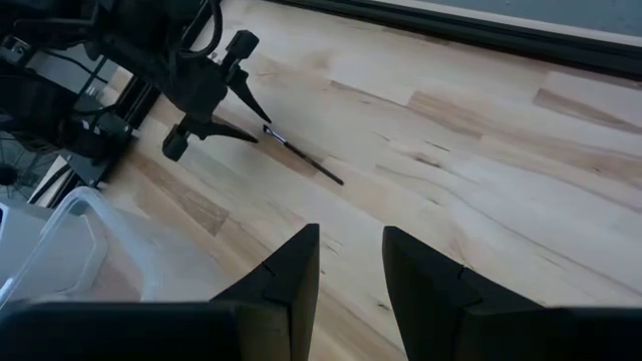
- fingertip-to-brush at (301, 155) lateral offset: 4 centimeters left.
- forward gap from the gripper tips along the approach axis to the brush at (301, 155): 31 centimeters.
